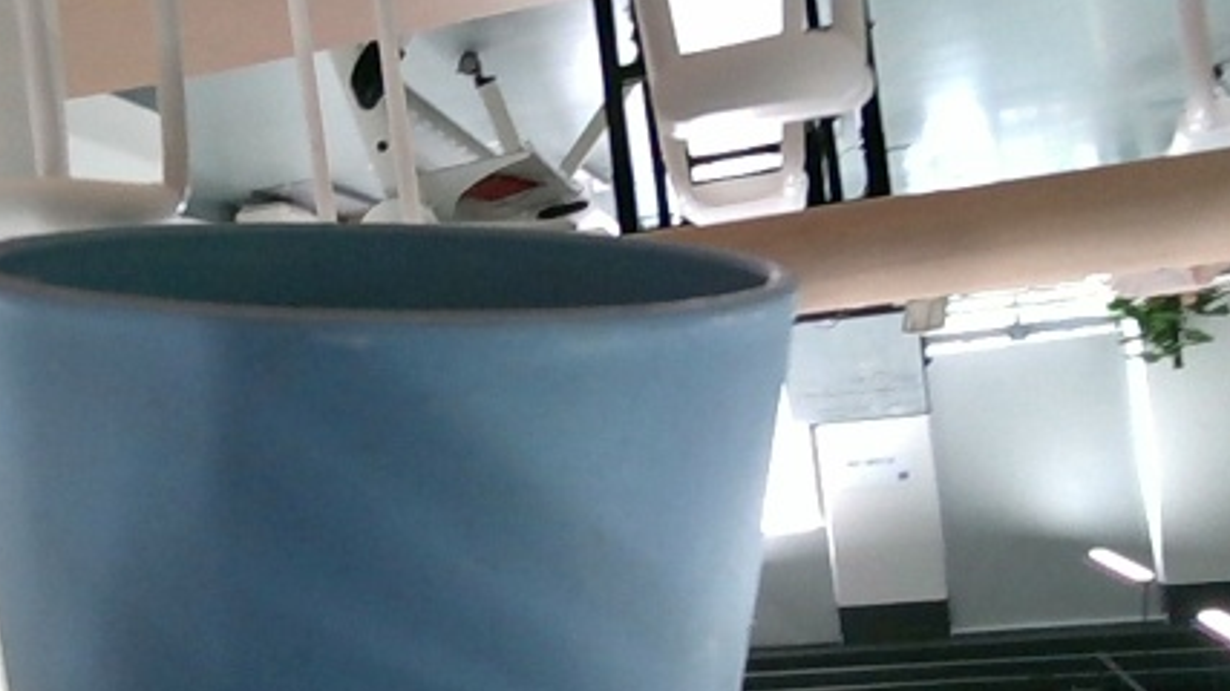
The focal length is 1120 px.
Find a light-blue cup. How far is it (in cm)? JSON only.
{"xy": [375, 516], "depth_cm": 8.0}
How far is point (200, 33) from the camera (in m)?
0.500
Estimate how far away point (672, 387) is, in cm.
8.4
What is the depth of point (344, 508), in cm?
8.0
